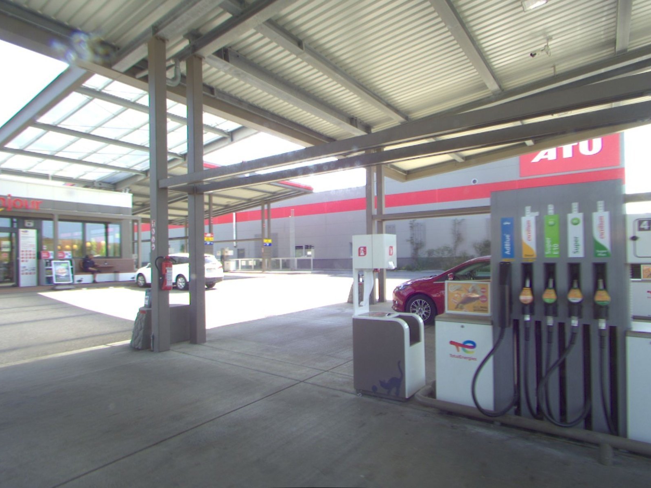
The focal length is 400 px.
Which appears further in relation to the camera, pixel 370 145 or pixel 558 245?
pixel 370 145

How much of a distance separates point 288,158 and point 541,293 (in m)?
2.88

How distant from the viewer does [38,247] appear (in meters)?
17.0

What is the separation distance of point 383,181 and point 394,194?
21.1 meters

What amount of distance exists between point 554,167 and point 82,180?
2786 centimetres

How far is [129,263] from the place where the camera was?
20450 mm

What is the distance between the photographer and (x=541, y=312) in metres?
3.30

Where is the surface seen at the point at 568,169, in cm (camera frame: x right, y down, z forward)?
(1571, -463, 2628)

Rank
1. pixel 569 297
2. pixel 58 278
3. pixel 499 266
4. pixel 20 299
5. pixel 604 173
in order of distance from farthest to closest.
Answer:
pixel 604 173
pixel 58 278
pixel 20 299
pixel 499 266
pixel 569 297

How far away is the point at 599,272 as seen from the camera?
312cm

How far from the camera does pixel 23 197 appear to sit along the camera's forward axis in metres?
16.7

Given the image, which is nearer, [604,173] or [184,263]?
[184,263]

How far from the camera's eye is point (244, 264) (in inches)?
1699

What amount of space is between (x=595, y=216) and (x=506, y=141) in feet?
3.82

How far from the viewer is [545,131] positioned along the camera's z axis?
379cm

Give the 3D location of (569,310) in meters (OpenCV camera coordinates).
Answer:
(1.94, 0.51, 3.22)

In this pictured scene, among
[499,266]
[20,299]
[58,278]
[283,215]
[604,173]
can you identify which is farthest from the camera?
[283,215]

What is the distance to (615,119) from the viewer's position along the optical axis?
11.5 feet

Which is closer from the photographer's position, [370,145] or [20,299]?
[370,145]

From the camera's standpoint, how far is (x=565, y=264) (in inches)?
127

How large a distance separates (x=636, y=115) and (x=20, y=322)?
1113 cm

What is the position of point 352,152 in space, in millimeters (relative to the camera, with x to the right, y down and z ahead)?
(282, -927, 4241)

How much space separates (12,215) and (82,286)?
13.0 ft
